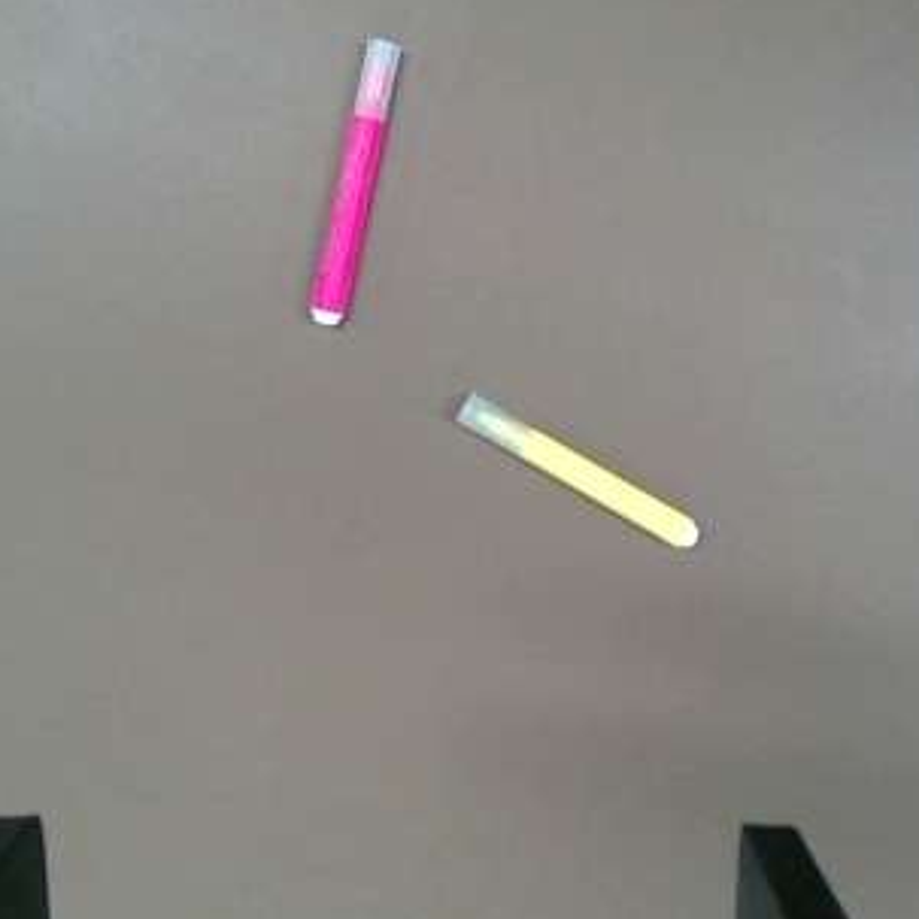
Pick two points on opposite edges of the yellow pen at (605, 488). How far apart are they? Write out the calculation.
True size ≈ 13.3 cm
Opposite edges: (464, 407), (696, 540)
Size in pixels = sqrt((696 - 464)^2 + (540 - 407)^2) = 267 px
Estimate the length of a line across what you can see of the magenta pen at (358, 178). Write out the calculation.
True size ≈ 13.2 cm
Opposite edges: (326, 322), (388, 44)
Size in pixels = sqrt((388 - 326)^2 + (322 - 44)^2) = 285 px
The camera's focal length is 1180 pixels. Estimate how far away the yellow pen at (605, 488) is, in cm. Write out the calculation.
Depth = focal length * true size / size in pixels = 1180 * 13.3 / 267 = 58.8 cm
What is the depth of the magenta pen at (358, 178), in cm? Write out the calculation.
Depth = focal length * true size / size in pixels = 1180 * 13.2 / 285 = 54.7 cm
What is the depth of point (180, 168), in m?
0.550
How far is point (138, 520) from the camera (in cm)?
57.3
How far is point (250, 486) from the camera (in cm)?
57.3
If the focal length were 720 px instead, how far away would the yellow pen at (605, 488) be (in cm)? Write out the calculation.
Depth = focal length * true size / size in pixels = 720 * 13.3 / 267 = 35.9 cm
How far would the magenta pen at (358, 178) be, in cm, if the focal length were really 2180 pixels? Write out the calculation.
Depth = focal length * true size / size in pixels = 2180 * 13.2 / 285 = 101.0 cm
